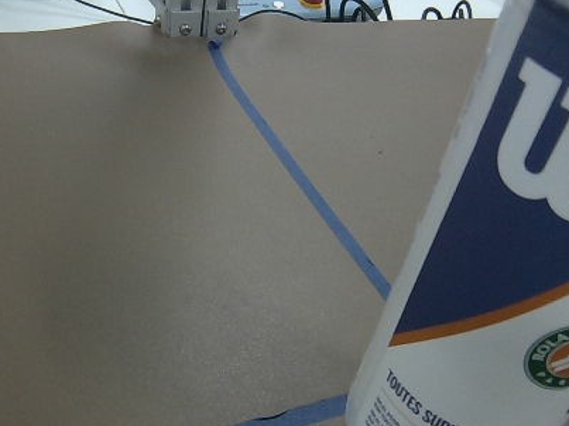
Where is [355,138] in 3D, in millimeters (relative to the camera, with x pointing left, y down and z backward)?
(-52, -55, -489)

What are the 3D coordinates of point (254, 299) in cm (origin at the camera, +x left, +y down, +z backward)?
(1.6, 4.6, -34.5)

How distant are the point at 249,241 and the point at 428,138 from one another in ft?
0.641

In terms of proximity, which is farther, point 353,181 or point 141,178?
point 353,181

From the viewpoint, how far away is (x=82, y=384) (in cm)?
28.7

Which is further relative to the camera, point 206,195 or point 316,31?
point 316,31

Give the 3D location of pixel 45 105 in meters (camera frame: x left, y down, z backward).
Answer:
(0.167, -0.075, -0.456)

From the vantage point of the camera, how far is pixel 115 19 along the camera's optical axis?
2.667ft

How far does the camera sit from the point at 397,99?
0.547m

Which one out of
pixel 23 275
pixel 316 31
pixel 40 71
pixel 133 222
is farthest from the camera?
pixel 316 31

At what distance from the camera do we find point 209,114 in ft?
1.576

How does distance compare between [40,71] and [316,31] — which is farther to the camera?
[316,31]

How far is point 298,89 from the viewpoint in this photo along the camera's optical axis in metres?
0.533

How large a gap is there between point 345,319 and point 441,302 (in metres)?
0.152

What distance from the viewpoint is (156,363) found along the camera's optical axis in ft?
0.994

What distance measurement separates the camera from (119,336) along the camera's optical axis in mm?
311

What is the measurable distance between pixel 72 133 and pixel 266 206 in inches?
5.56

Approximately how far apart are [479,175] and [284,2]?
2.435 ft

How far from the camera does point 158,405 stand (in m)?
0.286

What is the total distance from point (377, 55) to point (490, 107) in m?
0.455

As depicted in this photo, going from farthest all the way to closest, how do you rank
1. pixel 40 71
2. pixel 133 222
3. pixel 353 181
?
pixel 40 71
pixel 353 181
pixel 133 222

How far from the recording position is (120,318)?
321 mm

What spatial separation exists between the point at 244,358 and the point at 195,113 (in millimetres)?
224
